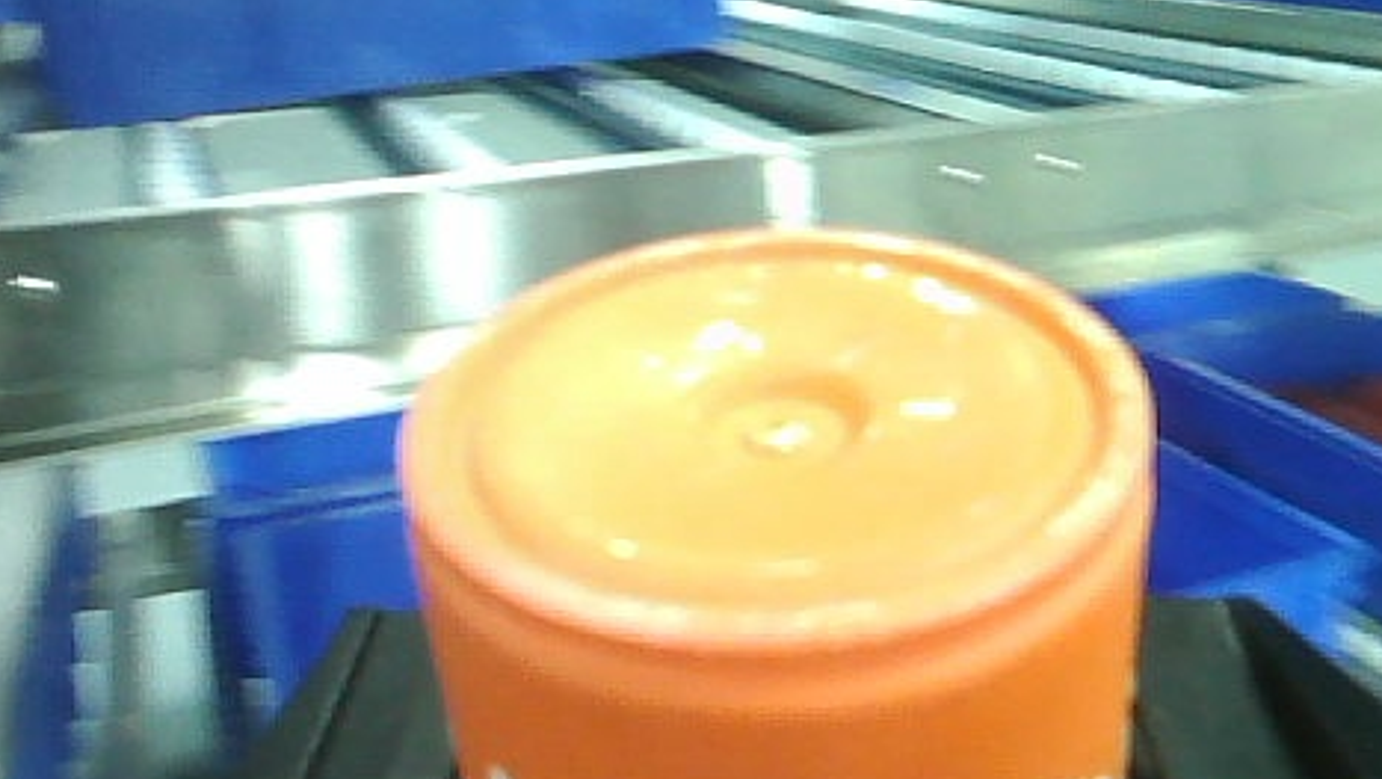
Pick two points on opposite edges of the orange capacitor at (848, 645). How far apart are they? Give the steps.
Real size ≈ 4.0 cm
Opposite edges: (433, 645), (1137, 645)
Apparent size = 1137 - 433 = 704 px
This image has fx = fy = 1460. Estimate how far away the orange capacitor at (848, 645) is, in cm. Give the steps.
Depth = focal length * real size / apparent size = 1460 * 4.0 / 704 = 8.3 cm
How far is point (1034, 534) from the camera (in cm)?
7.6
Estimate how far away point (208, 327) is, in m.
0.621
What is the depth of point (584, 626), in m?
0.073
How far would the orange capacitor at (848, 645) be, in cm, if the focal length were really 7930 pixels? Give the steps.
Depth = focal length * real size / apparent size = 7930 * 4.0 / 704 = 45.1 cm
